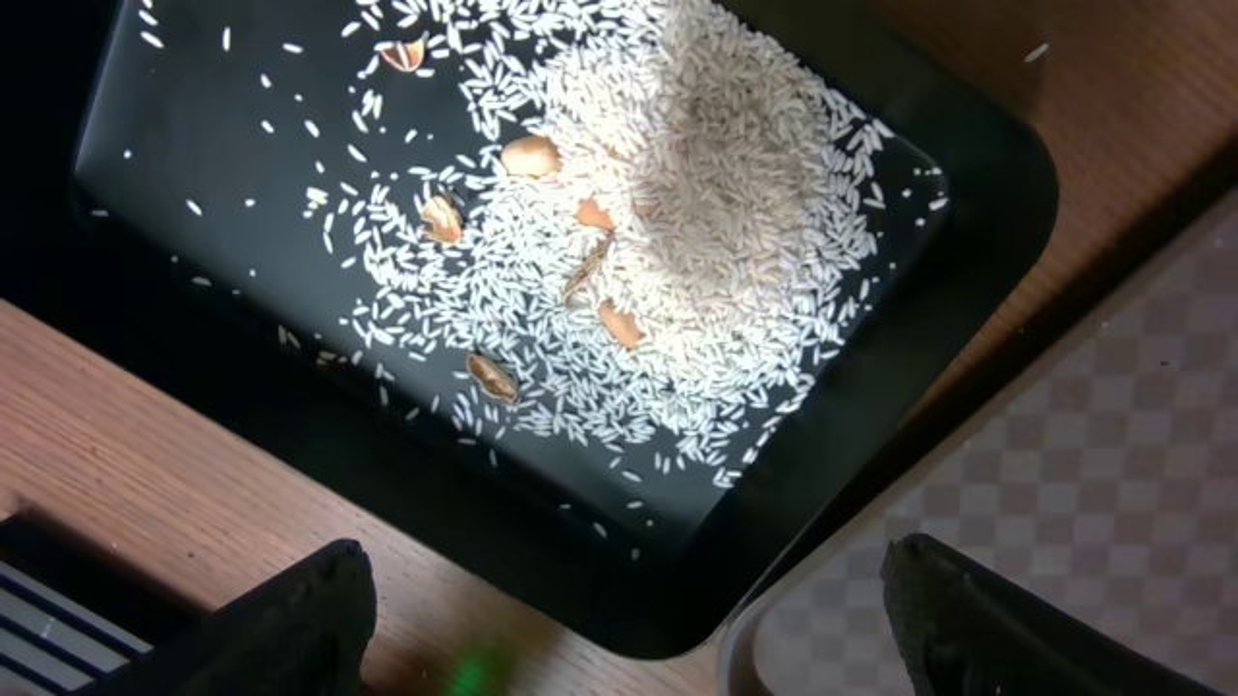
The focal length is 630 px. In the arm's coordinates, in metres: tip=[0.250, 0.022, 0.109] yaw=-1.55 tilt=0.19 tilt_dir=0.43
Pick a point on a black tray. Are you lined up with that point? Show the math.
Black tray: at (91, 277)
Where the gripper would land: (648, 353)
Offset right in the image ≈ -0.180 m
Offset up in the image ≈ 0.025 m
Image right, in the arm's axes = (cos(yaw), sin(yaw)) = (cos(-1.55), sin(-1.55)) = (0.021, -1.000)
Image up, in the arm's axes = (-sin(yaw), cos(yaw)) = (1.000, 0.021)
Move = offset right · image right + offset up · image up = -0.180 · (0.021, -1.000) + 0.025 · (1.000, 0.021) = (0.021, 0.181) m
Target = tip + move = (0.250, 0.022) + (0.021, 0.181) = (0.271, 0.203) m
Length of the move = √(0.021² + 0.181²) = 0.182 m
Lined up (within 0.02 m)? 0.182 ≥ 0.02, so no
